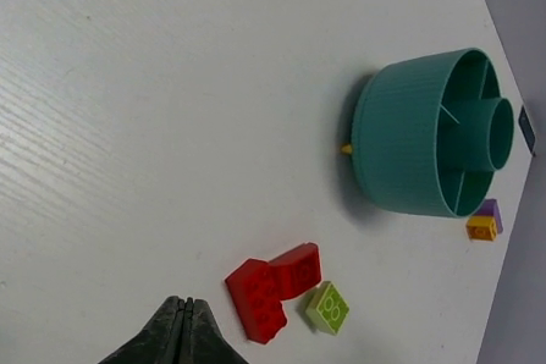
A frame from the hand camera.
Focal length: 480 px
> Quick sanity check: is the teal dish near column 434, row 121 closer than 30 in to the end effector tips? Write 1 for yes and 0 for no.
1
